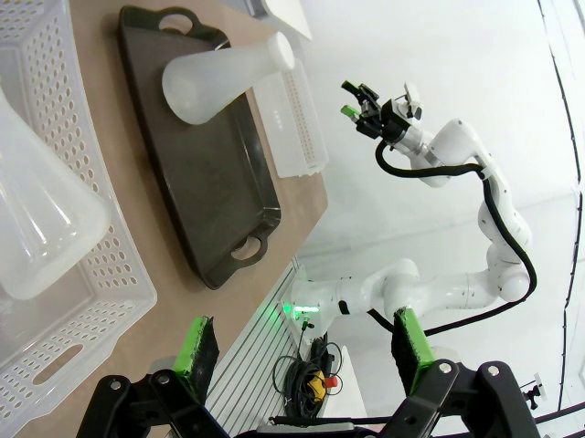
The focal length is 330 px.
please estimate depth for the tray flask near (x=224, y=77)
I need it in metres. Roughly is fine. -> about 0.39 m
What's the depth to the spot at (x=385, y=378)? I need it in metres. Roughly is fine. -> about 1.88 m
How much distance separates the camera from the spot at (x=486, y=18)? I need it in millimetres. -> about 1188 mm
